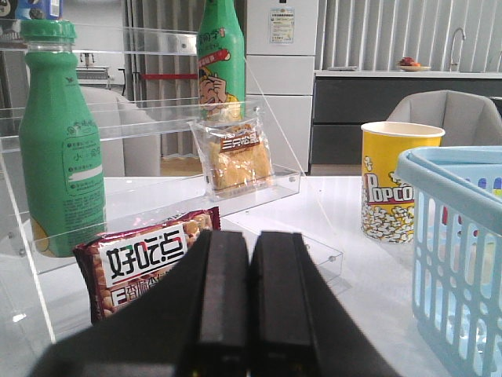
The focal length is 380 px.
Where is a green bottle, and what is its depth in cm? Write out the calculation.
Pixel: (62, 142)
Edges: (47, 19), (71, 256)
Size in the image = sqrt((71 - 47)^2 + (256 - 19)^2) = 238 px
Real size ≈ 19.9 cm
Depth = focal length * real size / size in the image = 380 * 19.9 / 238 = 31.8 cm
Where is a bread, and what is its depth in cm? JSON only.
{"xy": [232, 155], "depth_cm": 48.8}
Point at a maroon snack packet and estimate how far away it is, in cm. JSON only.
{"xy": [144, 264], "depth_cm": 34.4}
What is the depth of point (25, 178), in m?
0.342
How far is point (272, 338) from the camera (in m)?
0.071
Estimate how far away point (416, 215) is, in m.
0.396
